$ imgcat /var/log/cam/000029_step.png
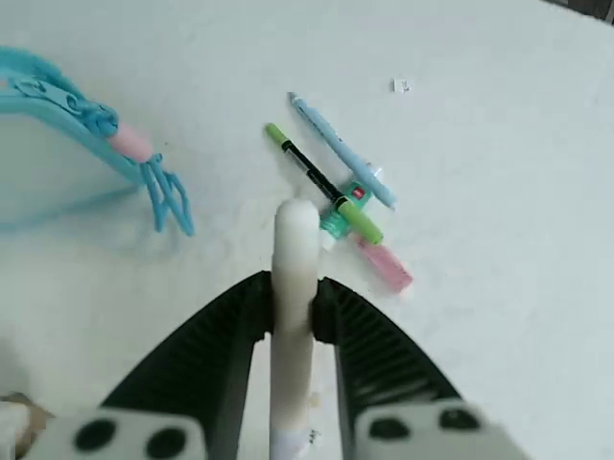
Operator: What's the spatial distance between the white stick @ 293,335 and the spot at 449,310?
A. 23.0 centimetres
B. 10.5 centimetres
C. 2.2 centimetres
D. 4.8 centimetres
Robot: A.
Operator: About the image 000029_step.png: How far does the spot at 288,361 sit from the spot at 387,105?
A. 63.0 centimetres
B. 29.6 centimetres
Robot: B.
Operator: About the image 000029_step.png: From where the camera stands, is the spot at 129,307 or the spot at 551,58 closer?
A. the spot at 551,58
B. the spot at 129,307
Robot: B.
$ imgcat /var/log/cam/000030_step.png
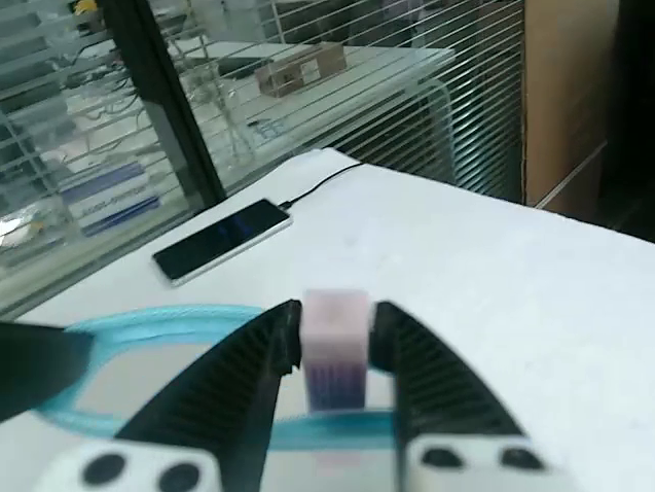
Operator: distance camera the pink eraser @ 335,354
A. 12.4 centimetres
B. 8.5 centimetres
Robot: A.
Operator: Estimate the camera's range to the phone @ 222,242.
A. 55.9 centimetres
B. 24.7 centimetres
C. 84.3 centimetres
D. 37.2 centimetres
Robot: A.
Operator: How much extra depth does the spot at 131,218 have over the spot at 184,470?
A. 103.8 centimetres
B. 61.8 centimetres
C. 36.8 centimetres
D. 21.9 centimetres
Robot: B.
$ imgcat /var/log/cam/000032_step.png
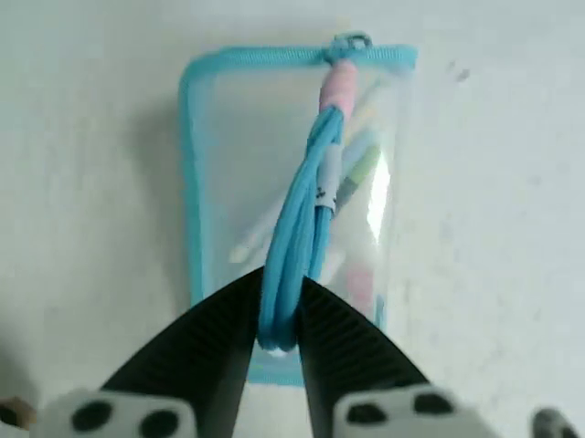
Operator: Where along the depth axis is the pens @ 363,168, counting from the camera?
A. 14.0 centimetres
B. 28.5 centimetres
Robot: B.
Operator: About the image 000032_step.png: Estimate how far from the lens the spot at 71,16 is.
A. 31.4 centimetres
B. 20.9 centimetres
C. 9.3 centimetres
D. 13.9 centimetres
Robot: A.
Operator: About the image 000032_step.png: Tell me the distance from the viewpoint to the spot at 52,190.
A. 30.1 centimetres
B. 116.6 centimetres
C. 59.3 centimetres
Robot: A.
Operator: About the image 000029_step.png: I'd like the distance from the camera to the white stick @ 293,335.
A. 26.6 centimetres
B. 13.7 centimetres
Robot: B.
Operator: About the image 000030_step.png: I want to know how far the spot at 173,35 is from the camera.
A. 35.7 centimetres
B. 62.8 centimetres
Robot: B.
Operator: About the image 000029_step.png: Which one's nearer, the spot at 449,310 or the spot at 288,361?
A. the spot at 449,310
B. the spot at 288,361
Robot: B.
